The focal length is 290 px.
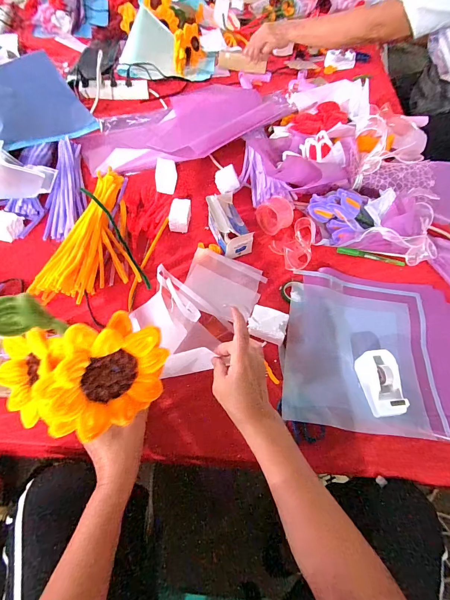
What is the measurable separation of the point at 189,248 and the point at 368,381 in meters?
0.43

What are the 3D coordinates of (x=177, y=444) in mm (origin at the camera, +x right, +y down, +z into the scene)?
(-74, 226, 461)

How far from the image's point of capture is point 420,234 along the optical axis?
0.59 meters

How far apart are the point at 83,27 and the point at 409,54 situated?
1.21 m

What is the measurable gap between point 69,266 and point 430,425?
0.67 meters

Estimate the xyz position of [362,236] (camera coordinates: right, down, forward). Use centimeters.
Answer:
(27.4, -12.7, 58.7)

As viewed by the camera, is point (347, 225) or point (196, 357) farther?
point (347, 225)

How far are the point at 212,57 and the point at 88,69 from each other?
1.392ft

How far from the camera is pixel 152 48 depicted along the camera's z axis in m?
0.93

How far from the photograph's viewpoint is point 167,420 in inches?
18.65

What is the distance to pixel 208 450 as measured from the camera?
1.494 feet

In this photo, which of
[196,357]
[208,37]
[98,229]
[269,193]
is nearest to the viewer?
[196,357]

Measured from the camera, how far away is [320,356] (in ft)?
1.72

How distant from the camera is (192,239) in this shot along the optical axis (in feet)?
2.13

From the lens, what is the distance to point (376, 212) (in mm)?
583

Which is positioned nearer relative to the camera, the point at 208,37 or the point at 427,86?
the point at 208,37

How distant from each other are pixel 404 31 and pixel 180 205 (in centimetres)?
80.0

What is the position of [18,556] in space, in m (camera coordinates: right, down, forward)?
(-0.244, 0.303, 0.348)

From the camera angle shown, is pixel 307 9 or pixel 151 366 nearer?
pixel 151 366

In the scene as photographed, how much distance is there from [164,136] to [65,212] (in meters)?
0.37

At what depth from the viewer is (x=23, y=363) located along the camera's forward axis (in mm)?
300

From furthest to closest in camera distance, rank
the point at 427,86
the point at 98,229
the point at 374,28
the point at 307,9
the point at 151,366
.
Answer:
the point at 307,9, the point at 427,86, the point at 374,28, the point at 98,229, the point at 151,366

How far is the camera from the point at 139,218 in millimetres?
653
